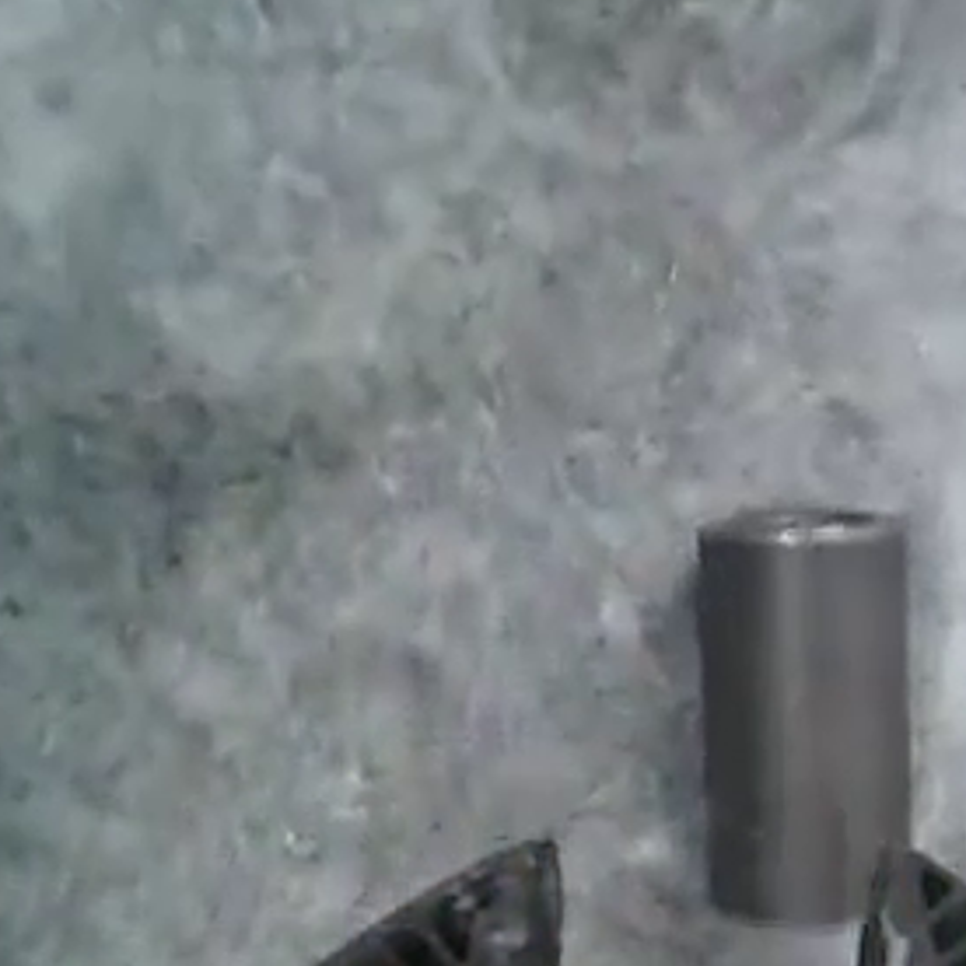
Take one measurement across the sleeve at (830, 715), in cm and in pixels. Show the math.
Physical size ≈ 1.9 cm
Opposite edges: (703, 717), (909, 714)
Apparent size = √((909 - 703)² + (717 - 714)²) = 206 px
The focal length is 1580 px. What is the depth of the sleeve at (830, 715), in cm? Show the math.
Distance from the camera = focal length · physical size / apparent size = 1580 · 1.9 / 206 = 14.6 cm
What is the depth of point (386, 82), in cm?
14.2
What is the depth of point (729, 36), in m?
0.145
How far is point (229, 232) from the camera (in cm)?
14.2
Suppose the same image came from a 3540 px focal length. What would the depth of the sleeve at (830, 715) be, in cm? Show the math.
Distance from the camera = focal length · physical size / apparent size = 3540 · 1.9 / 206 = 32.7 cm
